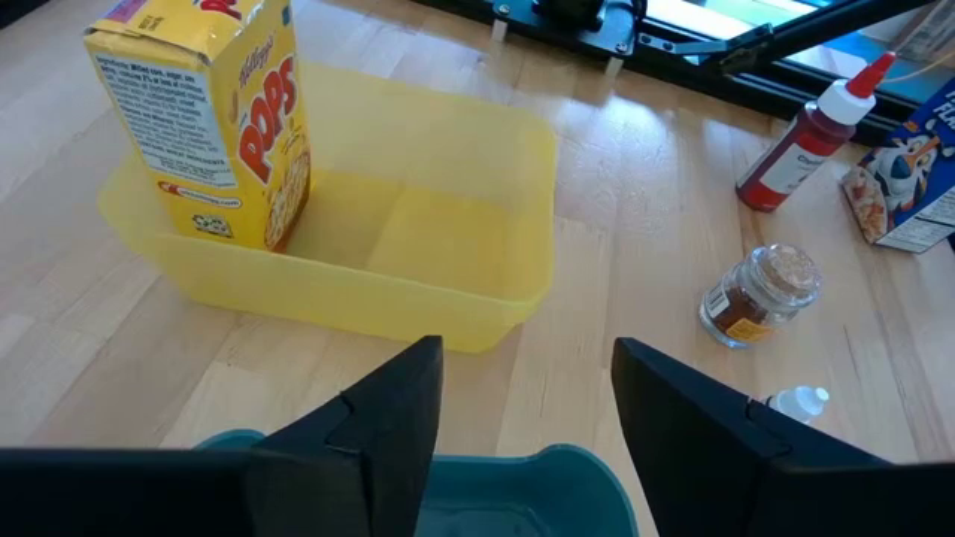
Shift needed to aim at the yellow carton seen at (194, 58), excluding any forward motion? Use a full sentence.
You point straight at the yellow carton after moving 4.1 in left and 2.7 in up.
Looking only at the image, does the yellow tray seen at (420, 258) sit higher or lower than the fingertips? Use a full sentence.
In the image, the yellow tray seen at (420, 258) appears higher than the fingertips.
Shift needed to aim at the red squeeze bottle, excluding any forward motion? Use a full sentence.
You point straight at the red squeeze bottle after moving 8.1 in right and 1.5 in up.
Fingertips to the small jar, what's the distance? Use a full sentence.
The gap from the gripper tips to the small jar is around 7.8 in.
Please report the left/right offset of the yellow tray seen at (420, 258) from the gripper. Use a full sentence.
Lining my fingers up with the yellow tray takes a sideways move of 1.8 in left.
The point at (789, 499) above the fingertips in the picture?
No.
